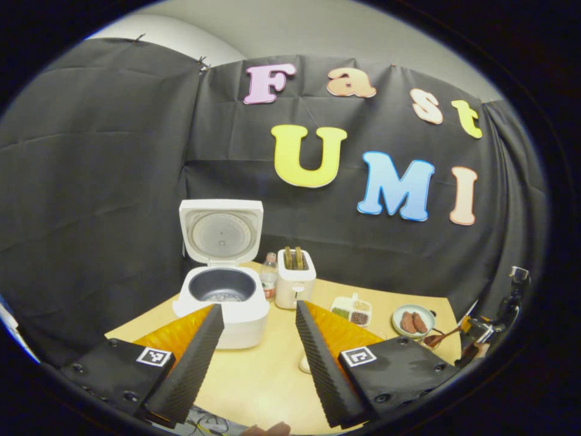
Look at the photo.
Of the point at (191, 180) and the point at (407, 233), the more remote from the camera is the point at (191, 180).
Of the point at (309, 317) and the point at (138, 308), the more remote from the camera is the point at (138, 308).
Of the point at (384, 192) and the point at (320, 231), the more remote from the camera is the point at (320, 231).
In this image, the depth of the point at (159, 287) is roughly 90.3 cm.
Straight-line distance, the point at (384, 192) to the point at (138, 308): 147.8 cm.
